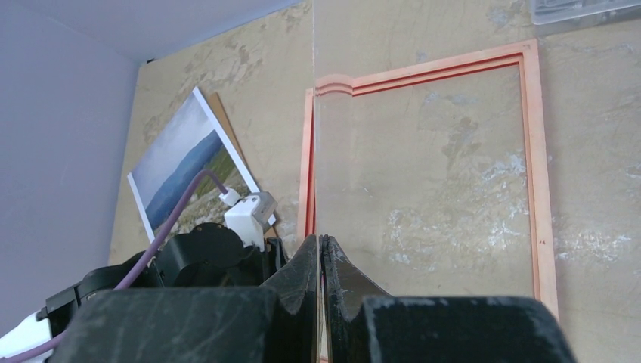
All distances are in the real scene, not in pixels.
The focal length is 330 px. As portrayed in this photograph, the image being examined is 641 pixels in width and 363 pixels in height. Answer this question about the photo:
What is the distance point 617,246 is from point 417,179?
0.226m

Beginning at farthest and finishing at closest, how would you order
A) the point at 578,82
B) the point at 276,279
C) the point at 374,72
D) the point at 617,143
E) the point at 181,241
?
the point at 374,72 > the point at 578,82 > the point at 617,143 > the point at 181,241 > the point at 276,279

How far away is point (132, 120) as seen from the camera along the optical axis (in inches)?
33.64

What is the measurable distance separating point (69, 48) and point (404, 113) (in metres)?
0.803

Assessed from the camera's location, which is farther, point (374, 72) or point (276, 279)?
point (374, 72)

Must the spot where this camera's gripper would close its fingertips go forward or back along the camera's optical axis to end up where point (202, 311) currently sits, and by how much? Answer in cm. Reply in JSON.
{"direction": "back", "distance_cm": 11.6}

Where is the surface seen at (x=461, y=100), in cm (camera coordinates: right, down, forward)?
(18.4, -11.6, 44.6)

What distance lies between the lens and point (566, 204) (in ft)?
1.208

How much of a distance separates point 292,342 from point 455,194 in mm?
416

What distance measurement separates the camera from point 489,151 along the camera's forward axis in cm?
41.8

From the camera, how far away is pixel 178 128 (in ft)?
2.427

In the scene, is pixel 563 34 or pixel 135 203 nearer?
pixel 563 34

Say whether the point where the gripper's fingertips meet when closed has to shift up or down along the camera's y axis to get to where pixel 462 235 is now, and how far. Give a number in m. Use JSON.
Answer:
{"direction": "down", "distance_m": 0.037}

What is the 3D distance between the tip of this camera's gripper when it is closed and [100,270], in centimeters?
28.1

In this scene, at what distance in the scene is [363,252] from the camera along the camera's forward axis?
1.563 feet

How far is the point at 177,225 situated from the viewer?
686 millimetres

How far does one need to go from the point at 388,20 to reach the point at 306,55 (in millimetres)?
156

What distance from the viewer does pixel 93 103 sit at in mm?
801

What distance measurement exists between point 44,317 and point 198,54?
0.643 meters

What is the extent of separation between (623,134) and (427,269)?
26.4 centimetres

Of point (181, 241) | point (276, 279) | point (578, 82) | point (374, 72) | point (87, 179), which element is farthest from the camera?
point (87, 179)

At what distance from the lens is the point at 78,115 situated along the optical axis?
2.528 ft

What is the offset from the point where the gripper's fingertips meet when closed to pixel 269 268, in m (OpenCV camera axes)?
(-0.072, 0.080, 0.275)

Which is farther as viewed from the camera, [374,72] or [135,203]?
[135,203]

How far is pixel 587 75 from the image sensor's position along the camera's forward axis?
379mm

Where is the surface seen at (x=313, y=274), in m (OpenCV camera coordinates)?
(-0.004, 0.026, 0.096)

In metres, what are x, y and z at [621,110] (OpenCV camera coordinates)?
(0.326, -0.084, 0.358)
